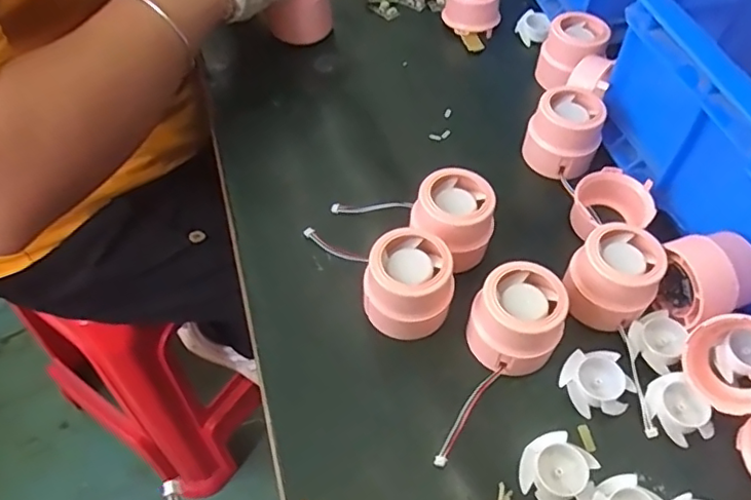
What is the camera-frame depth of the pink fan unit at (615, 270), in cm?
36.2
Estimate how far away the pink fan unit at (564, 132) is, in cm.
44.3
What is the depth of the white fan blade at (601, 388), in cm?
34.3
